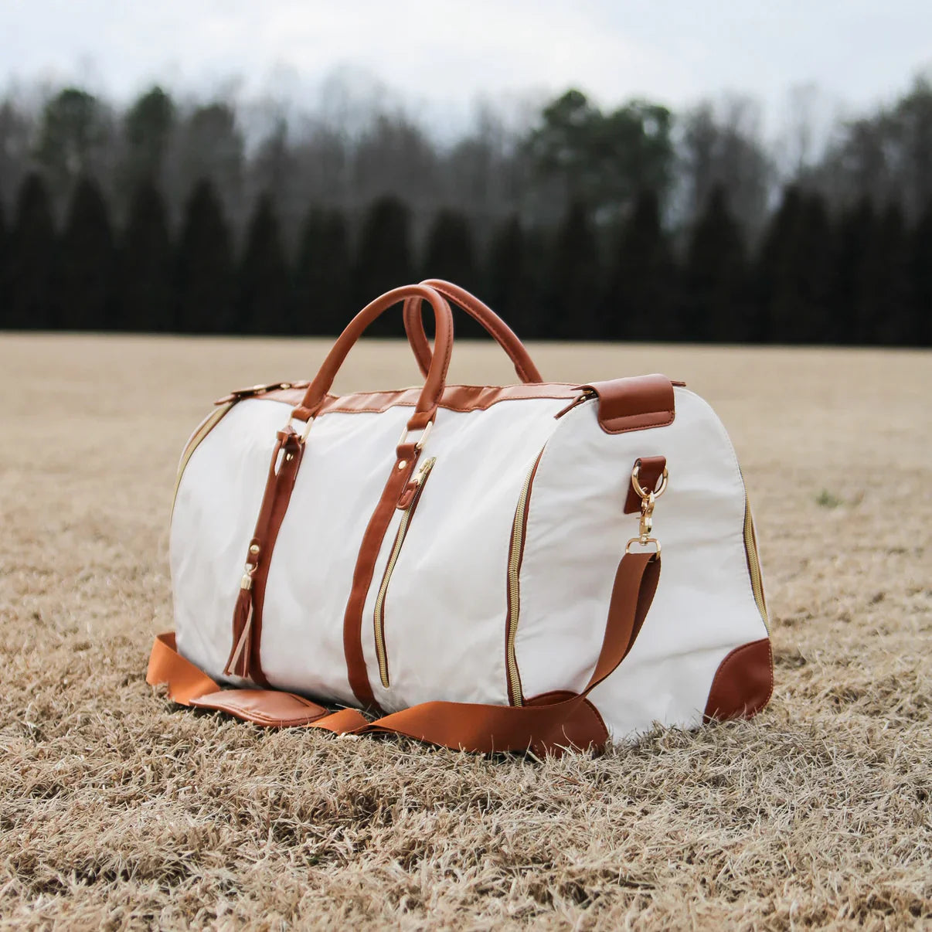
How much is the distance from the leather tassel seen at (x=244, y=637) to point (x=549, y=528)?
0.34 metres

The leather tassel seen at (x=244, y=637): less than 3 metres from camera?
yes

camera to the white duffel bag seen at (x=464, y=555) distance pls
1.26 metres

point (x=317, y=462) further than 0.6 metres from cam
yes

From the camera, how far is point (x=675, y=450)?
1.29 metres

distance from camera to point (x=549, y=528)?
1.24 metres

